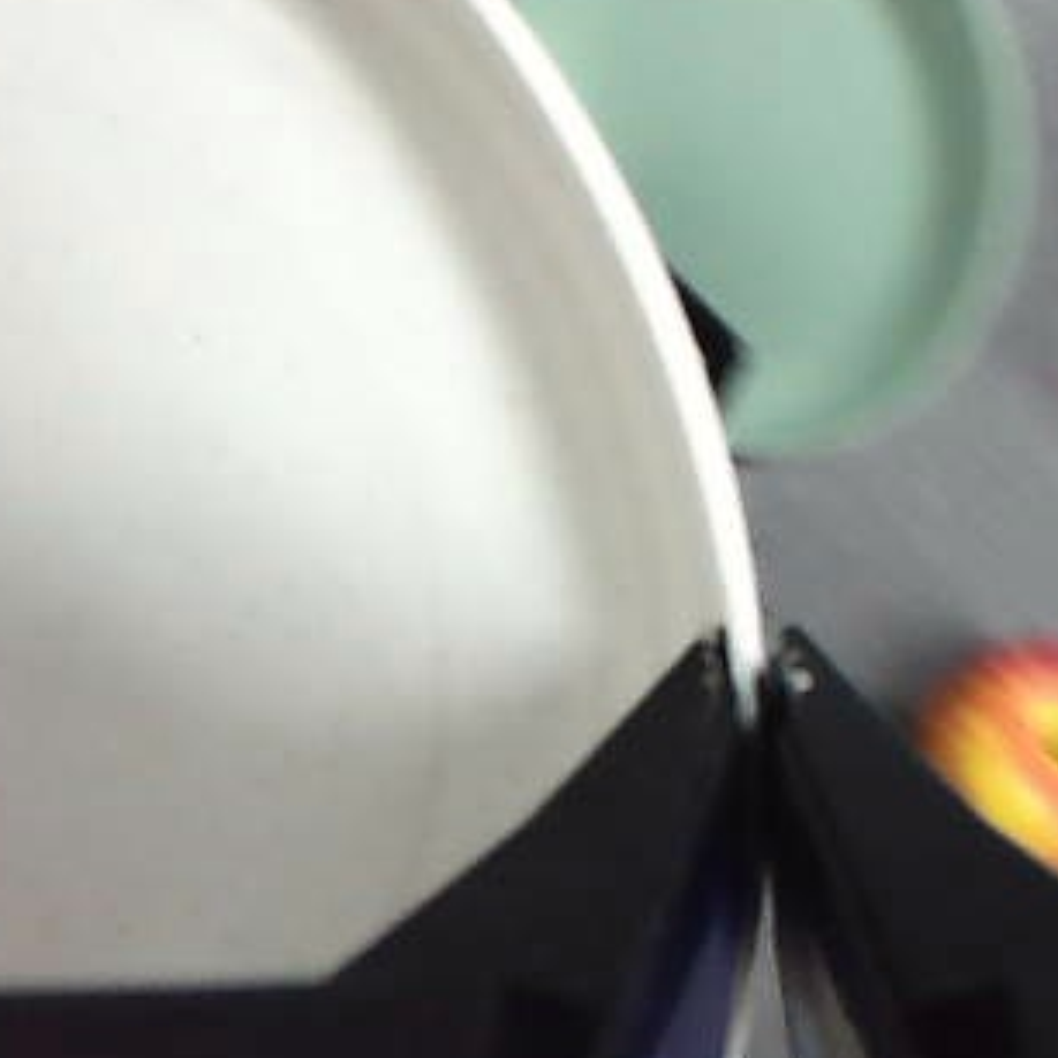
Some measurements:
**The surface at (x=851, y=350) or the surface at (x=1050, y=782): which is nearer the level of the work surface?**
The surface at (x=1050, y=782)

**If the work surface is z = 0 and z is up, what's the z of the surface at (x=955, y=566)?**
0.0 cm

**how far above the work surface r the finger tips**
33.7 cm

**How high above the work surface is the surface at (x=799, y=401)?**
4.8 cm

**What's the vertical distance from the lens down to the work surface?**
45.7 cm

